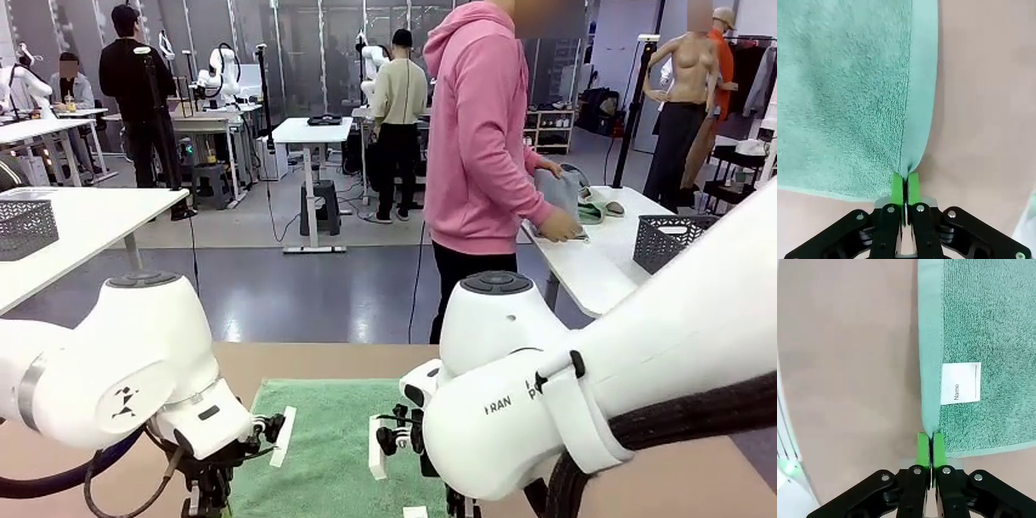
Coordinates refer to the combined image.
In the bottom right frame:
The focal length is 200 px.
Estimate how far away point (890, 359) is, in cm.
14.6
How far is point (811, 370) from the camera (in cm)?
14.4
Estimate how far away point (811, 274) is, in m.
0.118
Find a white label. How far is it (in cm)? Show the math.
Location: (961, 383)
Endpoints: (941, 383), (980, 383)
Size in the image = 980 − 941 = 39 px
Physical size ≈ 3.1 cm
Distance = focal length × physical size / size in the image = 200 × 3.1 / 39 = 15.9 cm
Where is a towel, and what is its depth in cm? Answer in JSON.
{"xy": [1018, 336], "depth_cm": 14.4}
